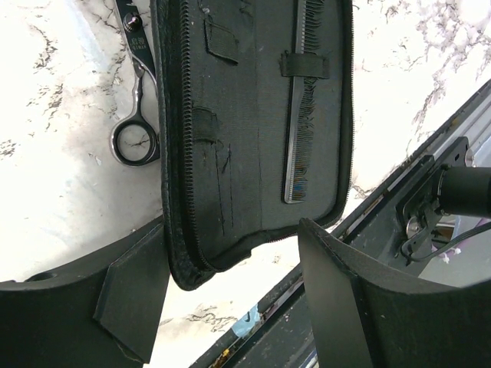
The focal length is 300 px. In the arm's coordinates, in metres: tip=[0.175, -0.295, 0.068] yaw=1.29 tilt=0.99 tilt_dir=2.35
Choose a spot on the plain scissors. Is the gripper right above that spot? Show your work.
Plain scissors: at (132, 23)
Where the gripper would land: (211, 219)
Gap right in the picture ≈ -0.035 m
Gap up in the picture ≈ 0.107 m
Picture right, in the arm's axes = (cos(yaw), sin(yaw)) = (cos(1.29), sin(1.29)) = (0.277, 0.961)
Picture up, in the arm's axes = (-sin(yaw), cos(yaw)) = (-0.961, 0.277)
Move = gap right · picture right + gap up · picture up = -0.035 · (0.277, 0.961) + 0.107 · (-0.961, 0.277) = (-0.113, -0.004) m
Goal = tip + move = (0.175, -0.295) + (-0.113, -0.004) = (0.062, -0.299) m
Length of the move = √((-0.113)² + (-0.004)²) = 0.113 m
Lined up (within 0.02 m)? 0.113 ≥ 0.02, so no
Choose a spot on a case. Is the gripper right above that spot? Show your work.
Case: at (234, 59)
Where the gripper would land: (211, 219)
Gap right in the picture ≈ 0.023 m
Gap up in the picture ≈ 0.096 m
Picture right, in the arm's axes = (cos(yaw), sin(yaw)) = (cos(1.29), sin(1.29)) = (0.277, 0.961)
Picture up, in the arm's axes = (-sin(yaw), cos(yaw)) = (-0.961, 0.277)
Move = gap right · picture right + gap up · picture up = 0.023 · (0.277, 0.961) + 0.096 · (-0.961, 0.277) = (-0.086, 0.049) m
Goal = tip + move = (0.175, -0.295) + (-0.086, 0.049) = (0.089, -0.246) m
Length of the move = √((-0.086)² + 0.049²) = 0.099 m
Lined up (within 0.02 m)? 0.099 ≥ 0.02, so no
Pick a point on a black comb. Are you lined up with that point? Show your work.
Black comb: at (302, 105)
Where the gripper would land: (211, 219)
Gap right in the picture ≈ 0.087 m
Gap up in the picture ≈ 0.076 m
Picture right, in the arm's axes = (cos(yaw), sin(yaw)) = (cos(1.29), sin(1.29)) = (0.277, 0.961)
Picture up, in the arm's axes = (-sin(yaw), cos(yaw)) = (-0.961, 0.277)
Move = gap right · picture right + gap up · picture up = 0.087 · (0.277, 0.961) + 0.076 · (-0.961, 0.277) = (-0.049, 0.105) m
Goal = tip + move = (0.175, -0.295) + (-0.049, 0.105) = (0.126, -0.190) m
Length of the move = √((-0.049)² + 0.105²) = 0.116 m
Lined up (within 0.02 m)? 0.116 ≥ 0.02, so no
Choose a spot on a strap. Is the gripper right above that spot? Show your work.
Strap: at (312, 65)
Where the gripper would land: (211, 219)
Gap right in the picture ≈ 0.093 m
Gap up in the picture ≈ 0.106 m
Picture right, in the arm's axes = (cos(yaw), sin(yaw)) = (cos(1.29), sin(1.29)) = (0.277, 0.961)
Picture up, in the arm's axes = (-sin(yaw), cos(yaw)) = (-0.961, 0.277)
Move = gap right · picture right + gap up · picture up = 0.093 · (0.277, 0.961) + 0.106 · (-0.961, 0.277) = (-0.076, 0.119) m
Goal = tip + move = (0.175, -0.295) + (-0.076, 0.119) = (0.099, -0.176) m
Length of the move = √((-0.076)² + 0.119²) = 0.141 m
Lined up (within 0.02 m)? 0.141 ≥ 0.02, so no
